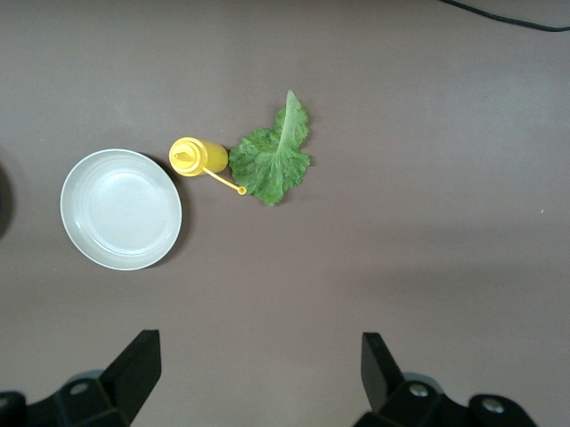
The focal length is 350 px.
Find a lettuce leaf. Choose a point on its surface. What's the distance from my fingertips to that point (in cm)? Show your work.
Where the fingertips would meet: pixel (264, 340), depth ≈ 16.4 cm
Lettuce leaf: pixel (268, 164), depth ≈ 54.1 cm
Ahead = object depth - fingertip depth = 54.1 - 16.4 = 37.7 cm
Right of the fingertips ≈ -1.9 cm
Down from the fingertips ≈ -13.9 cm
Distance = √(ahead² + right² + down²) = √(37.7² + (-1.9)² + (-13.9)²) = 40.2 cm
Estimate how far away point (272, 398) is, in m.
0.63
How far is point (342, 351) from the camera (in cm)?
60.7
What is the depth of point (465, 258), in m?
0.57
